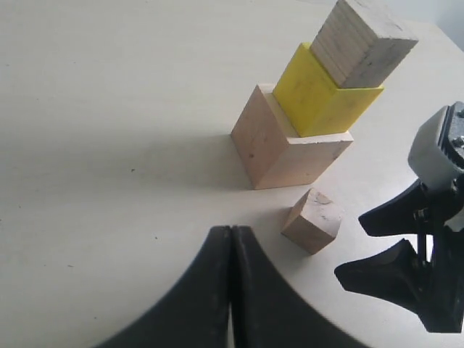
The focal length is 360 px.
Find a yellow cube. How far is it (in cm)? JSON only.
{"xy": [320, 108], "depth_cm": 30.2}
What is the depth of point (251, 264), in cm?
9.0
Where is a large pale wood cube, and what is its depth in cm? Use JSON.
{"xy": [279, 159], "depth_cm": 33.5}
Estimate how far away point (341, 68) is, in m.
0.281
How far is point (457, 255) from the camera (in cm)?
22.5
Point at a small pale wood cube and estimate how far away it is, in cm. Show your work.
Location: (313, 222)
Endpoints: (298, 244), (330, 200)
Span in pixels = sqrt((330 - 298)^2 + (244 - 200)^2) = 54 px
Real span ≈ 5.4 cm
Distance = focal length * real span / span in pixels = 360 * 5.4 / 54 = 36.0 cm
